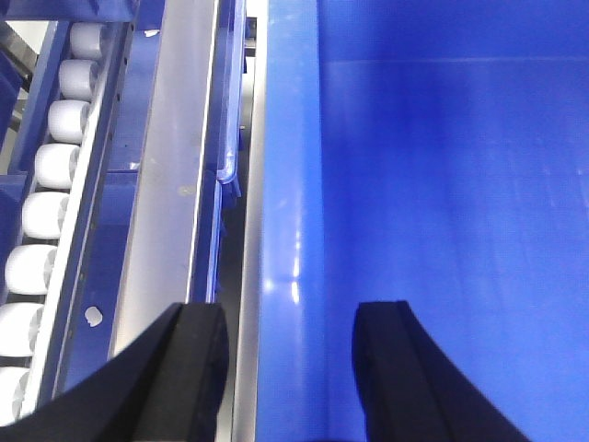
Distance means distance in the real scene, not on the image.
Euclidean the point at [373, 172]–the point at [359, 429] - 5.9 in
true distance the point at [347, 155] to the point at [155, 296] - 5.8 in
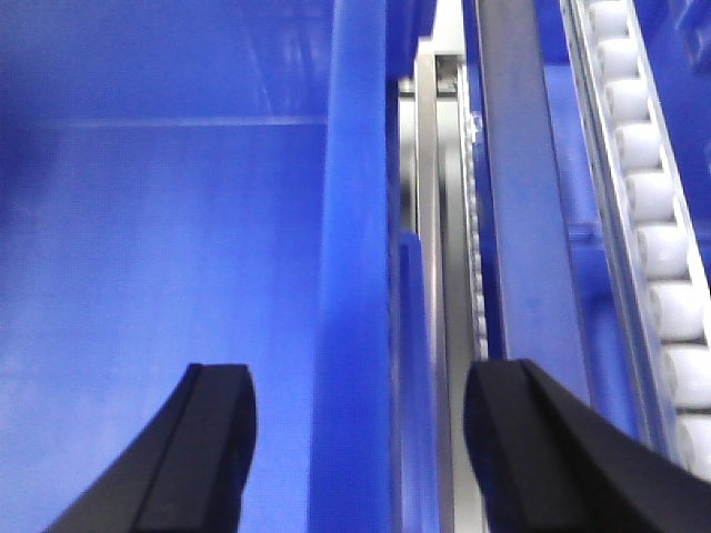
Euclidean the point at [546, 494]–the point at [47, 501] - 10.3 in
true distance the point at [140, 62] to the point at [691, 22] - 13.6 in
